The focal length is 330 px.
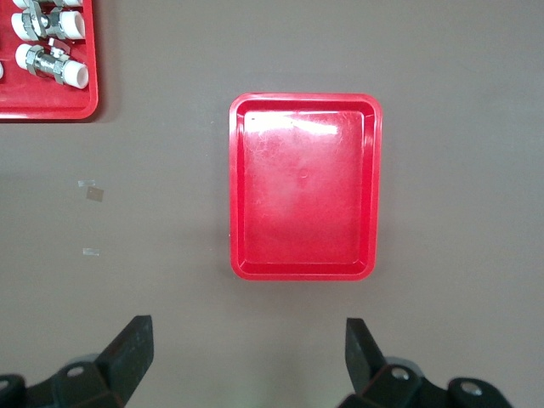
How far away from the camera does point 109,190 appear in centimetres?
60.8

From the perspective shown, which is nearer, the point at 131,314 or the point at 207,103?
the point at 207,103

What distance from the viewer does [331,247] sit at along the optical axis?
2.033 feet

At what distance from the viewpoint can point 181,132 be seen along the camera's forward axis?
59.4 cm

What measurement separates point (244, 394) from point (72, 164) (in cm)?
55.7

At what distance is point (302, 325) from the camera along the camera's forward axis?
25.25 inches

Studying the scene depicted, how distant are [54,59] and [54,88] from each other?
61mm

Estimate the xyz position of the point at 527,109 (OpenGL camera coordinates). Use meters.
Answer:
(0.456, 0.173, -0.586)

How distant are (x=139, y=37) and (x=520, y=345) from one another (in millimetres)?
924

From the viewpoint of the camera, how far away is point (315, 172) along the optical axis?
1.976 feet

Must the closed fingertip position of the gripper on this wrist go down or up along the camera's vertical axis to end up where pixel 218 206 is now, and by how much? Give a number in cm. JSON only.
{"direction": "up", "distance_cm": 5.7}

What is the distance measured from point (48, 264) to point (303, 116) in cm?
56.1

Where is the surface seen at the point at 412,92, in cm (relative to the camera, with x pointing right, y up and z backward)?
(24.7, 20.2, -58.4)

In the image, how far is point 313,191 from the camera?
1.991ft

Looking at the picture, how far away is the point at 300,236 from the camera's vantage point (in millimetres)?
618

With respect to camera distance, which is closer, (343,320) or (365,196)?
(365,196)

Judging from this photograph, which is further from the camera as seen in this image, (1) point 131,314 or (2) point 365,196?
(1) point 131,314

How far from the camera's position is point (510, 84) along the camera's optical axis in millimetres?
581

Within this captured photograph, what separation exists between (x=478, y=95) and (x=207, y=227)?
1.789 feet

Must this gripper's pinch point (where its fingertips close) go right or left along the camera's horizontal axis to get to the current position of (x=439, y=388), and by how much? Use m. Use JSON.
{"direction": "right", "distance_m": 0.065}

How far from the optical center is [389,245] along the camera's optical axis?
62.0 centimetres

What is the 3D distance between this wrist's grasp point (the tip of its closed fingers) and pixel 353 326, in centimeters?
5.2

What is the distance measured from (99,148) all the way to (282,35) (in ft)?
1.271

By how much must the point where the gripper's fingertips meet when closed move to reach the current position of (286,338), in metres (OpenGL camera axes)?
(0.036, -0.202, -0.481)

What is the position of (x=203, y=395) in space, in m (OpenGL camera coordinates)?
(-0.143, -0.386, -0.661)
